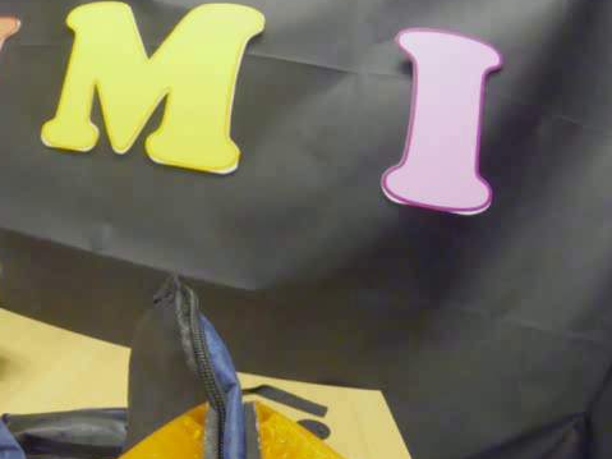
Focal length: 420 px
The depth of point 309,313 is 638 millimeters.
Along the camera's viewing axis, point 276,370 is 675 millimeters out.
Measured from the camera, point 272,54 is 587 millimeters away.
